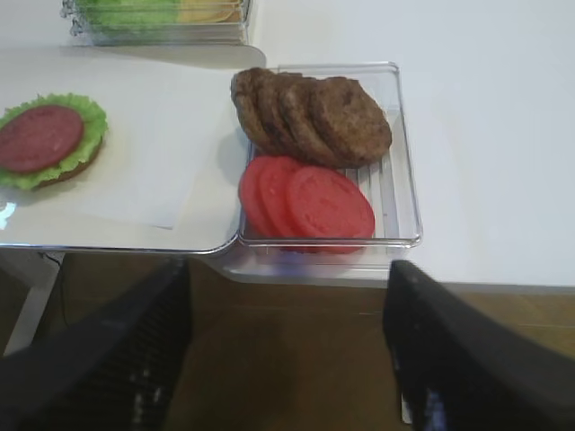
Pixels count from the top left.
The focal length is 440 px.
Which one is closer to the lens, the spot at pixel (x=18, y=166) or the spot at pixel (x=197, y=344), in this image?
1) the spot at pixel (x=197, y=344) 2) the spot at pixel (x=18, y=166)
2
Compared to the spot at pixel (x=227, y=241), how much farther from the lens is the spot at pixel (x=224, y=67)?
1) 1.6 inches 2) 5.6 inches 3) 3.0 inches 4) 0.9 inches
2
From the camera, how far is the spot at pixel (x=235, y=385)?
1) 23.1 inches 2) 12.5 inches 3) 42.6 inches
3
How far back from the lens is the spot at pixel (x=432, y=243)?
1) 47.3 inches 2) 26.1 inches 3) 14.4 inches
3
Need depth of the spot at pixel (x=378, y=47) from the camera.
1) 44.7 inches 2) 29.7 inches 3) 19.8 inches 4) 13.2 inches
3
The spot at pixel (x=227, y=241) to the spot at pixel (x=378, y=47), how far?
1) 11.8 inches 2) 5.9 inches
1
